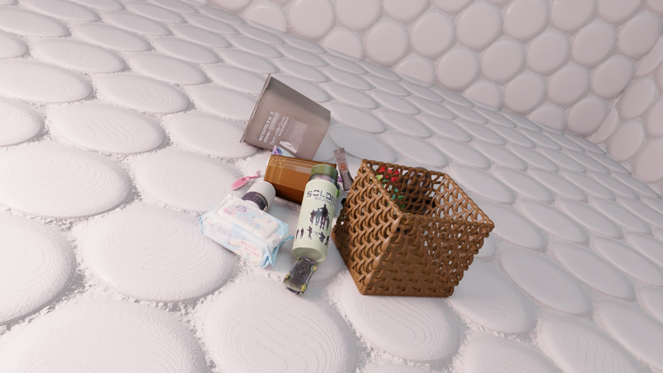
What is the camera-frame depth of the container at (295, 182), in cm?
121.9
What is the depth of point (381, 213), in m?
1.238
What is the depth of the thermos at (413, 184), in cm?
143.9
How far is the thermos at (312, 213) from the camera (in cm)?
107.2
